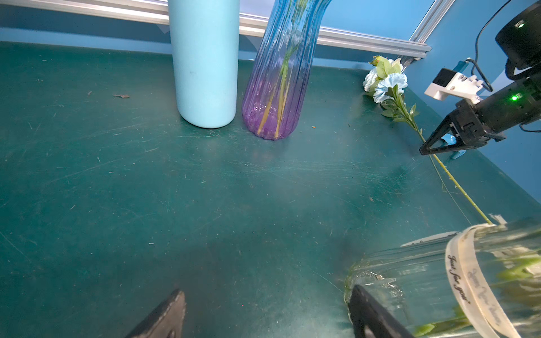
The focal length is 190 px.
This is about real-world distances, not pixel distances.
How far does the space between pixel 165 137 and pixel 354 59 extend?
1.945 ft

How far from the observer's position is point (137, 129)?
0.28m

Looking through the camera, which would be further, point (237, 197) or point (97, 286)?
point (237, 197)

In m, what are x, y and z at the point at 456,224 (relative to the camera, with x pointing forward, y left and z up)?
(0.332, -0.333, -0.072)

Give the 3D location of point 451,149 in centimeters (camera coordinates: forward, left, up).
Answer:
(33.9, -33.1, 5.2)

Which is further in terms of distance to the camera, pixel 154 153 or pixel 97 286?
pixel 154 153

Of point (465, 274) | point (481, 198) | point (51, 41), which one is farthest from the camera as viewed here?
point (481, 198)

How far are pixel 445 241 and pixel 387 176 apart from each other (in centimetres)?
22.9

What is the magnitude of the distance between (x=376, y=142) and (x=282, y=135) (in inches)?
8.73

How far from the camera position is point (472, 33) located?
0.50m

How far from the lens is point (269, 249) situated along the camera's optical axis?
23.0 centimetres

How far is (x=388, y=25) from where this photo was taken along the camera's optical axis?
55.1 cm

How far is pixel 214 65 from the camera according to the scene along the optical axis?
241mm

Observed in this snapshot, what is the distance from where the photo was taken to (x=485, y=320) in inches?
4.28

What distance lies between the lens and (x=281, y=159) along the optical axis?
31.4 cm

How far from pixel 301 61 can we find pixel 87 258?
1.042 feet

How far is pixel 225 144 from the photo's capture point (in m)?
0.30

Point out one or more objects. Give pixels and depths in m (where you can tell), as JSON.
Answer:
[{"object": "blue flower", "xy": [391, 84], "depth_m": 0.446}, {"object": "clear glass vase", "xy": [439, 278]}]
